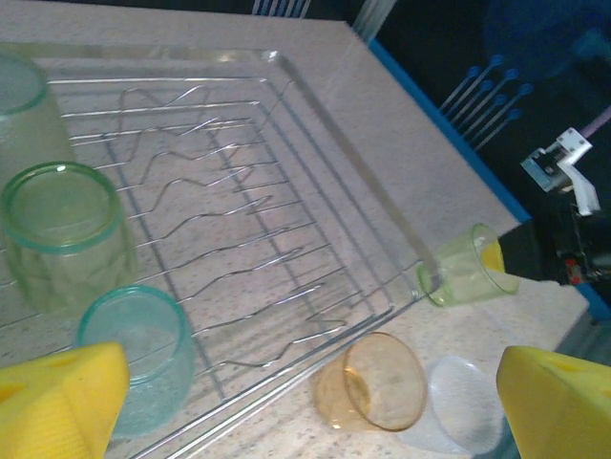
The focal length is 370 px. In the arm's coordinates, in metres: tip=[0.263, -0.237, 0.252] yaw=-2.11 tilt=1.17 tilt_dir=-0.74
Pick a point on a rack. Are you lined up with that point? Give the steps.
Rack: pixel (333, 163)
Going straight down, the gripper lands at: (176, 457)
Gap right in the image ~ 0.137 m
Gap up in the image ~ 0.359 m
Image right, in the arm's axes = (cos(yaw), sin(yaw)) = (cos(-2.11), sin(-2.11)) = (-0.513, -0.858)
Image up, in the arm's axes = (-sin(yaw), cos(yaw)) = (0.858, -0.513)
Move = gap right * image right + gap up * image up = 0.137 * (-0.513, -0.858) + 0.359 * (0.858, -0.513) = (0.238, -0.302) m
New position = tip + move = (0.263, -0.237) + (0.238, -0.302) = (0.501, -0.539) m
Distance to move = sqrt(0.238**2 + (-0.302)**2) = 0.385 m
Lined up (within 0.02 m)? 0.385 >= 0.02, so no
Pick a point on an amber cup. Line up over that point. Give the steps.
Amber cup: pixel (377, 382)
Going straight down, the gripper lands at: (176, 457)
Gap right in the image ~ 0.169 m
Gap up in the image ~ 0.068 m
Image right, in the arm's axes = (cos(yaw), sin(yaw)) = (cos(-2.11), sin(-2.11)) = (-0.513, -0.858)
Image up, in the arm's axes = (-sin(yaw), cos(yaw)) = (0.858, -0.513)
Move = gap right * image right + gap up * image up = 0.169 * (-0.513, -0.858) + 0.068 * (0.858, -0.513) = (-0.028, -0.180) m
New position = tip + move = (0.263, -0.237) + (-0.028, -0.180) = (0.235, -0.417) m
Distance to move = sqrt((-0.028)**2 + (-0.180)**2) = 0.182 m
Already lined up (within 0.02 m)? 0.182 >= 0.02, so no
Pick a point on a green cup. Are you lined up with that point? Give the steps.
Green cup: pixel (67, 234)
Going straight down, the gripper lands at: (176, 457)
Gap right in the image ~ -0.097 m
Gap up in the image ~ 0.094 m
Image right, in the arm's axes = (cos(yaw), sin(yaw)) = (cos(-2.11), sin(-2.11)) = (-0.513, -0.858)
Image up, in the arm's axes = (-sin(yaw), cos(yaw)) = (0.858, -0.513)
Move = gap right * image right + gap up * image up = -0.097 * (-0.513, -0.858) + 0.094 * (0.858, -0.513) = (0.130, 0.035) m
New position = tip + move = (0.263, -0.237) + (0.130, 0.035) = (0.393, -0.202) m
Distance to move = sqrt(0.130**2 + 0.035**2) = 0.135 m
Lined up (within 0.02 m)? 0.135 >= 0.02, so no
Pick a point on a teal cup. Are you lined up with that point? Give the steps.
Teal cup: pixel (143, 354)
Going straight down, the gripper lands at: (176, 457)
Gap right in the image ~ -0.041 m
Gap up in the image ~ 0.033 m
Image right, in the arm's axes = (cos(yaw), sin(yaw)) = (cos(-2.11), sin(-2.11)) = (-0.513, -0.858)
Image up, in the arm's axes = (-sin(yaw), cos(yaw)) = (0.858, -0.513)
Move = gap right * image right + gap up * image up = -0.041 * (-0.513, -0.858) + 0.033 * (0.858, -0.513) = (0.049, 0.018) m
New position = tip + move = (0.263, -0.237) + (0.049, 0.018) = (0.312, -0.219) m
Distance to move = sqrt(0.049**2 + 0.018**2) = 0.052 m
Lined up (within 0.02 m)? 0.052 >= 0.02, so no
